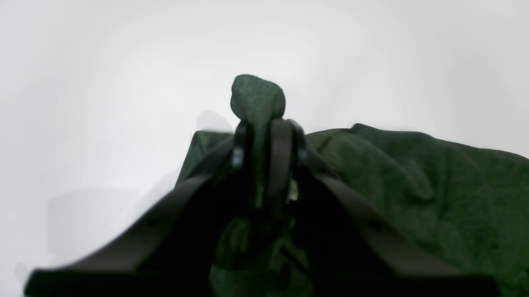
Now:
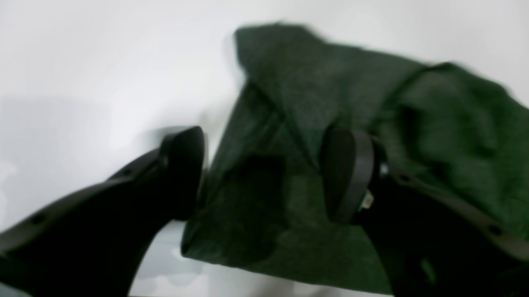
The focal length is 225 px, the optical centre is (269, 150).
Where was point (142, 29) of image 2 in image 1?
[89, 153]
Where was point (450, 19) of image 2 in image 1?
[370, 94]
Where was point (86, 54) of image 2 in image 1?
[44, 180]
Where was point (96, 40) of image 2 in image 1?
[52, 168]
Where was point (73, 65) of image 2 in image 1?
[32, 191]
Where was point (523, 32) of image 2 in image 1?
[454, 88]
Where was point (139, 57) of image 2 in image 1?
[86, 175]
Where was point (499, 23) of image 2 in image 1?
[424, 86]
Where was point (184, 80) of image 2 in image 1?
[125, 188]
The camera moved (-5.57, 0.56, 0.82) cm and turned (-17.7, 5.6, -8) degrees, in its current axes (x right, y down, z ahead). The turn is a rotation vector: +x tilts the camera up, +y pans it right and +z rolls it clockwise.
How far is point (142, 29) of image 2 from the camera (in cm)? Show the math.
In image 1: (89, 153)
Lens distortion: small
Without the rotation = (89, 153) rotated by (17.7, -5.6, 8) degrees = (42, 47)
Shift in x = 42 − 142 = -100 px
Pixels from centre = 42 − 269 = -227 px
Depth = (focal length × move right − pixels from centre × move ahead) / shift = (225 × (-5.57) − (-227) × 0.82) / (-100) = (-1253.25 − (-186.14)) / (-100) = -1067.11 / (-100) = 10.7 cm
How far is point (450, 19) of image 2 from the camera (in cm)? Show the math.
In image 1: (370, 94)
Lens distortion: small
Without the rotation = (370, 94) rotated by (17.7, -5.6, 8) degrees = (368, 31)
Shift in x = 368 − 450 = -82 px
Pixels from centre = 368 − 269 = 99 px
Depth = (focal length × move right − pixels from centre × move ahead) / shift = (225 × (-5.57) − 99 × 0.82) / (-82) = (-1253.25 − 81.18) / (-82) = -1334.43 / (-82) = 16.3 cm
